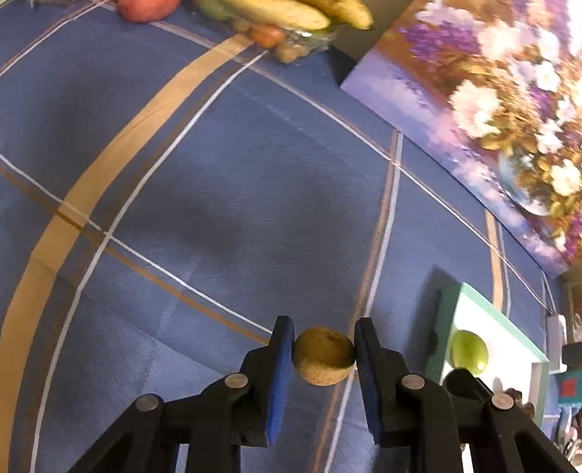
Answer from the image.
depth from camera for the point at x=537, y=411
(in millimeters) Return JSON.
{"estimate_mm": 271}
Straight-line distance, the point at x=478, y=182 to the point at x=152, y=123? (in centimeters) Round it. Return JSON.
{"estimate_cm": 41}
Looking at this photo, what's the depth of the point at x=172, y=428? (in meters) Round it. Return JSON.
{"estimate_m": 0.06}
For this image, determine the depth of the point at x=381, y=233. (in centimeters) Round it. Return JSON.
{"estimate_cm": 27}
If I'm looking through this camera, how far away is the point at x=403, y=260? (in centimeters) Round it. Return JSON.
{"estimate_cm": 27}
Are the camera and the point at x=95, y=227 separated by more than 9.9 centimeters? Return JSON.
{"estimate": true}
